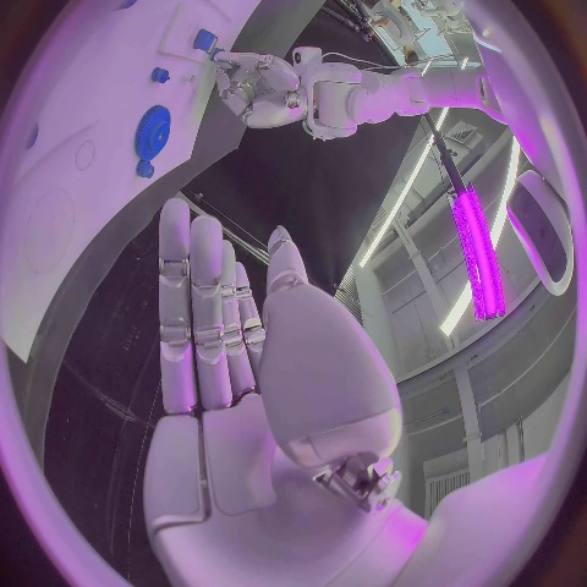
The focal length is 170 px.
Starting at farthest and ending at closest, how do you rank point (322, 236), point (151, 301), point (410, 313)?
point (410, 313) > point (322, 236) > point (151, 301)

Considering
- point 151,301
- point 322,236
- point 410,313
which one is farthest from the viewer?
point 410,313

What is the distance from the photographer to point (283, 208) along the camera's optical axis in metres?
1.118

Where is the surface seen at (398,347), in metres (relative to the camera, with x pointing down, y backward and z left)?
(0.690, -2.175, -1.706)

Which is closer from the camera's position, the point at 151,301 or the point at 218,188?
the point at 151,301

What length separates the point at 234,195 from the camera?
1.012 metres

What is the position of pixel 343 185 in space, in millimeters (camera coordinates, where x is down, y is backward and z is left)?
(-657, -1121, -419)

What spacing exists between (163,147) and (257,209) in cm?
98.1

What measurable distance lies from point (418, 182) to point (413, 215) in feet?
1.895

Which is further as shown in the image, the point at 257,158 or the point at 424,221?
the point at 424,221

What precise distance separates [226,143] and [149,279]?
1.895 feet

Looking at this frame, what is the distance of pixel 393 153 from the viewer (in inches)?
41.79

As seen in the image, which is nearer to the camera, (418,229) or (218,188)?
(218,188)

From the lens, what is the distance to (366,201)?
1.195 metres

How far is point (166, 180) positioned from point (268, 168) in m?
0.916

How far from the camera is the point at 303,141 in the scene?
95.7cm

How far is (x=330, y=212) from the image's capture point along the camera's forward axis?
1.186m

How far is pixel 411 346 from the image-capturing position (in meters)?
2.016

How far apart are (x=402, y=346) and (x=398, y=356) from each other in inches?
5.62

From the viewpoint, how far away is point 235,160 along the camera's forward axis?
3.070ft

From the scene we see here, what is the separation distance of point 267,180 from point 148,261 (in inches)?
32.72

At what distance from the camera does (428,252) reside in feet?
6.889

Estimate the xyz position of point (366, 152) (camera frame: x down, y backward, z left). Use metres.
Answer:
(-0.888, -1.038, -0.616)
